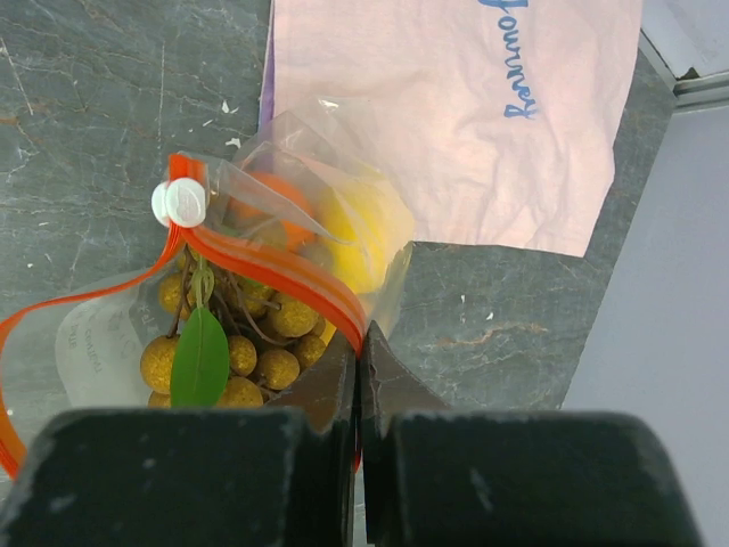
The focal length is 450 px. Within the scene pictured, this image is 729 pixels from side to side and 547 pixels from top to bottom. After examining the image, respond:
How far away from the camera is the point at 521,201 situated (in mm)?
461

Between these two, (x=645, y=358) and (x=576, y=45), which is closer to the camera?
(x=576, y=45)

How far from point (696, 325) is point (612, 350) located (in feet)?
0.320

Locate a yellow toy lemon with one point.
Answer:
[367,234]

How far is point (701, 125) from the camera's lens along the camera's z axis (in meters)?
0.593

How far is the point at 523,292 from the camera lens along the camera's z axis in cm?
50.4

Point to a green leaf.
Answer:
(201, 356)

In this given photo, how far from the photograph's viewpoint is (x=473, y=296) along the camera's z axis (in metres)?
0.466

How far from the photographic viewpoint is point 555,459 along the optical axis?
32mm

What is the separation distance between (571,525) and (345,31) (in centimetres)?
37.0

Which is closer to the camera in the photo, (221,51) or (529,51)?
(221,51)

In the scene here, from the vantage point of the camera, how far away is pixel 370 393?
0.285 ft

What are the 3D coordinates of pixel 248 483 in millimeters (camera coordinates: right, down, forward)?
(-8, 15, 31)

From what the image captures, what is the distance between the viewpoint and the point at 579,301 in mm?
558

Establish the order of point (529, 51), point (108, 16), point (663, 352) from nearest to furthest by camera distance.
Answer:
point (108, 16), point (529, 51), point (663, 352)

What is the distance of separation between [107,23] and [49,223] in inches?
5.18

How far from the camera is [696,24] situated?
54.1cm

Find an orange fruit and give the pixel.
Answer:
[273, 196]

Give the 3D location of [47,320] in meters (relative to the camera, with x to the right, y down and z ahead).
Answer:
(-0.204, 0.029, 0.283)

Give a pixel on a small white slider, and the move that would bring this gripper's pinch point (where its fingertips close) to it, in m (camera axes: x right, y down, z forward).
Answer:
[180, 203], offset (-0.056, -0.039, -0.010)

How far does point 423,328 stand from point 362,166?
0.171 meters
